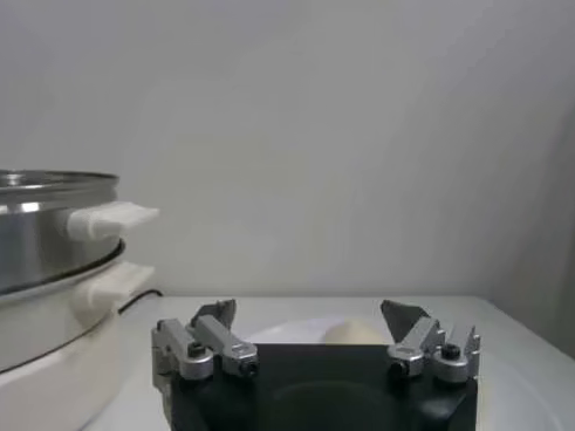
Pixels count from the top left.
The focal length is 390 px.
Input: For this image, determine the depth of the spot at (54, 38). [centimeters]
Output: 59.7
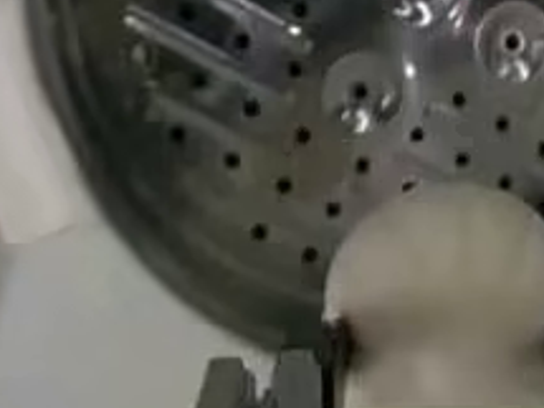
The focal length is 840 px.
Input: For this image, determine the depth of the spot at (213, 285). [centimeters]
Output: 30.8
